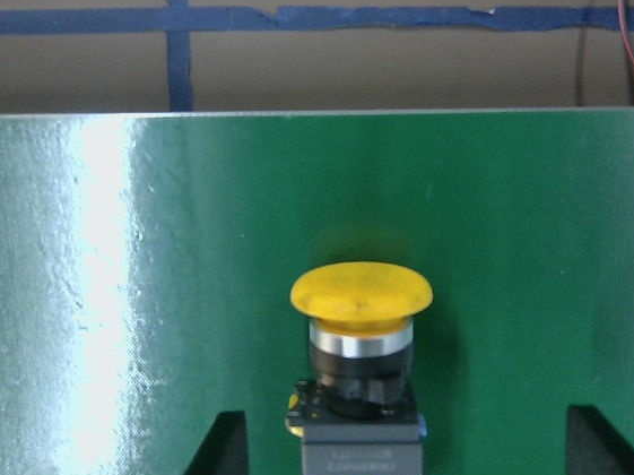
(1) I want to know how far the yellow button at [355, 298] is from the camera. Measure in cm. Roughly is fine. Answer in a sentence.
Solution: Seen from the camera, the yellow button at [355, 298] lies at a depth of 15 centimetres.
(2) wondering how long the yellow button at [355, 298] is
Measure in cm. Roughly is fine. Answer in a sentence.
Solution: Along its longest axis, the yellow button at [355, 298] measures 4 centimetres.
